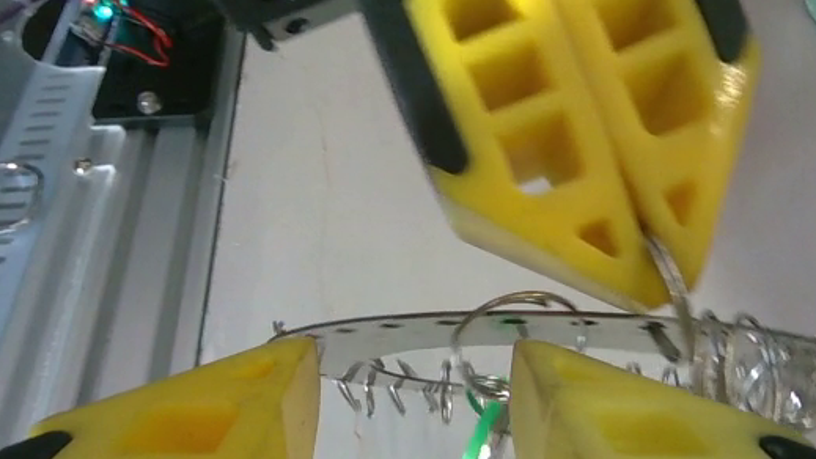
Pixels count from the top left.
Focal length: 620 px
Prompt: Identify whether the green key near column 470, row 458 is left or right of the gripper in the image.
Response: Looks like right.

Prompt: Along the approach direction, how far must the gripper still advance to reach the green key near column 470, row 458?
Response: 9.4 cm along the approach axis.

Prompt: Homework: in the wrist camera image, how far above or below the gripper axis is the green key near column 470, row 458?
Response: Move 14.8 cm down.

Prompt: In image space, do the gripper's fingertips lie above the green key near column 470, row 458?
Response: Yes.

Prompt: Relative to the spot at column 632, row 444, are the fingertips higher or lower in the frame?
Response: In the frame, the fingertips appear higher than the spot at column 632, row 444.

